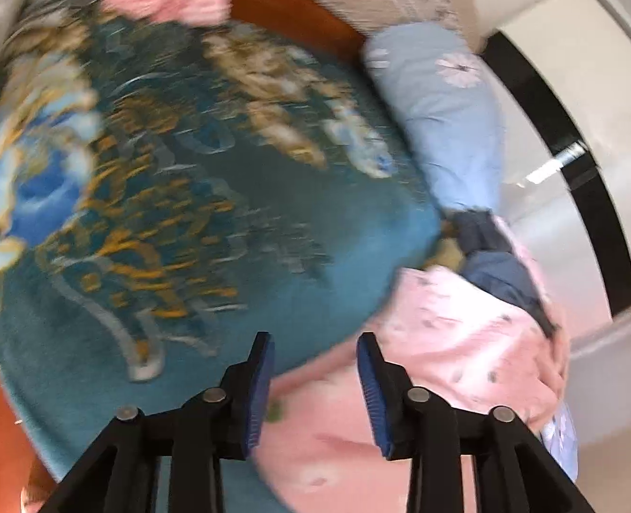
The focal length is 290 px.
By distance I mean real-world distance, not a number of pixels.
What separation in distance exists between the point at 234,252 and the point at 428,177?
2.034 ft

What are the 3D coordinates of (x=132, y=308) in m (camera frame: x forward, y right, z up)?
(0.133, -0.099, -0.027)

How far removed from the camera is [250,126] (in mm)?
299

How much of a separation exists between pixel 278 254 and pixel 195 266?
7.5 centimetres

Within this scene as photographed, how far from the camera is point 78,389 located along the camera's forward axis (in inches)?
3.68

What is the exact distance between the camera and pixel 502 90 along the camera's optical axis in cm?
124.6

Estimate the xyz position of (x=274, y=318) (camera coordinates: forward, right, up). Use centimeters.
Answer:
(20.0, -2.9, -4.3)

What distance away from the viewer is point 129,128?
17.8cm

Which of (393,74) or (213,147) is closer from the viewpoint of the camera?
(213,147)

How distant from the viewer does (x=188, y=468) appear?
1.85 inches

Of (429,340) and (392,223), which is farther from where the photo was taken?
(392,223)

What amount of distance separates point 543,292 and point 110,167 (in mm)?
605

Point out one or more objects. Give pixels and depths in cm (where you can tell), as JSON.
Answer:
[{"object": "teal floral blanket", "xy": [229, 271], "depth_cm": 19.2}, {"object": "blue pillow", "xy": [451, 128], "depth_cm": 64.5}, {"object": "pink garment", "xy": [362, 442]}]

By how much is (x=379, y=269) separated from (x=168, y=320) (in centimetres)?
24.5

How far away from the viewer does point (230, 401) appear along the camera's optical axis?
73mm

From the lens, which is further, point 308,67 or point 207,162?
point 308,67

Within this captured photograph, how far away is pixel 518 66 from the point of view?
1.131 metres

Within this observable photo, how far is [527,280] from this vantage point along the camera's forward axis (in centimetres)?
39.9
